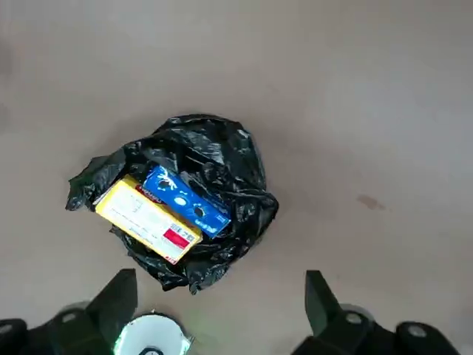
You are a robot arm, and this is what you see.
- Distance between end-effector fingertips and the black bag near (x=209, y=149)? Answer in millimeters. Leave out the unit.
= 344
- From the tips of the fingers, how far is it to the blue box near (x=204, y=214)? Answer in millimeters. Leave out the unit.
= 411
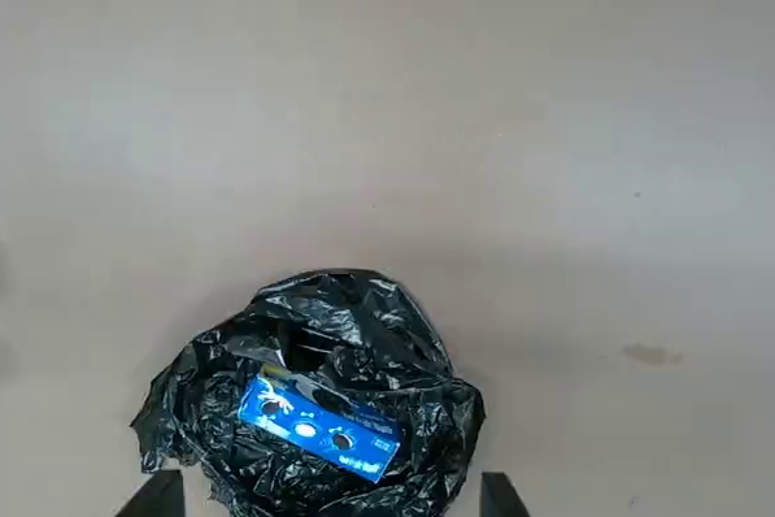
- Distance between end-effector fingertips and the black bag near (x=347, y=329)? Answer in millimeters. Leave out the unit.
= 335
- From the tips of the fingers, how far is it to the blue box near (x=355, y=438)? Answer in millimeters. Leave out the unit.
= 408
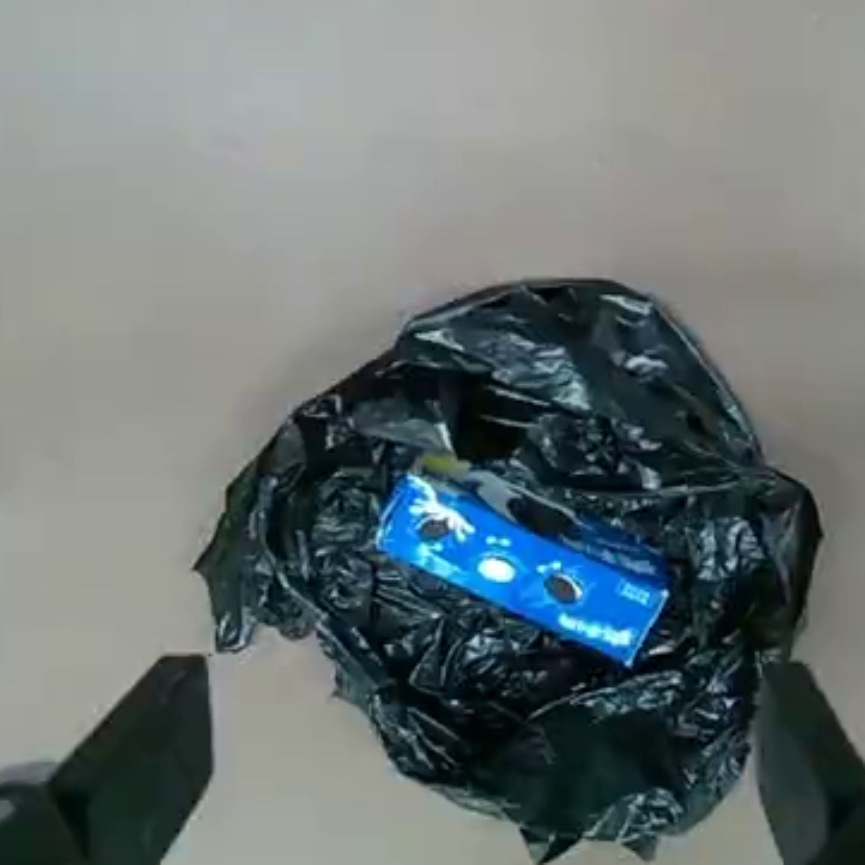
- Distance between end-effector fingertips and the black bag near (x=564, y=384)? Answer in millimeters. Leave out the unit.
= 351
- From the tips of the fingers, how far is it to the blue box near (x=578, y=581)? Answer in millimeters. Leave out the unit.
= 419
